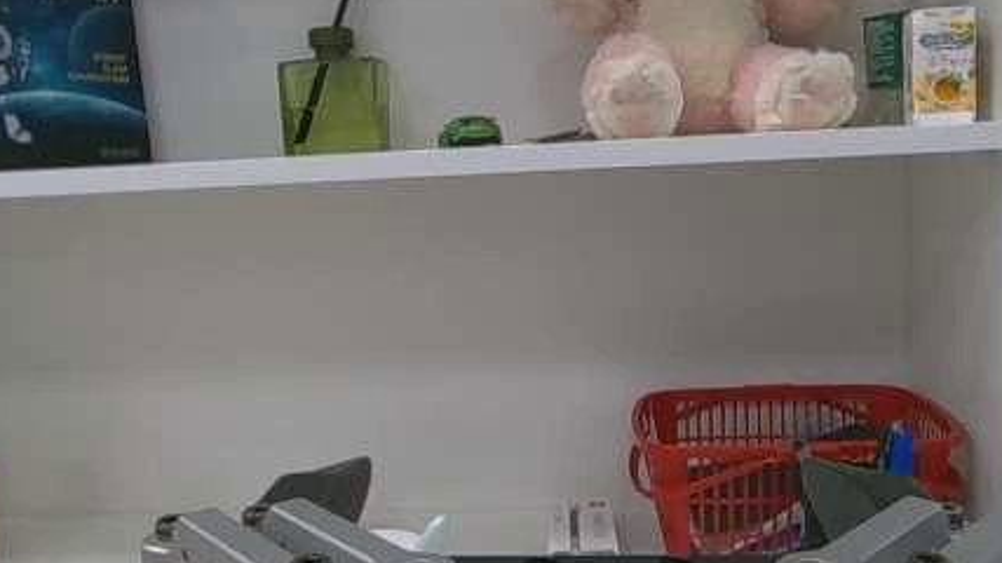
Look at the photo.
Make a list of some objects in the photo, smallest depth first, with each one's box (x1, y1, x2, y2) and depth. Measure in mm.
- small juice carton: [903, 7, 979, 124]; 630 mm
- small green object: [439, 115, 502, 148]; 671 mm
- red plastic basket: [631, 385, 969, 556]; 704 mm
- green glass bottle: [277, 26, 390, 155]; 835 mm

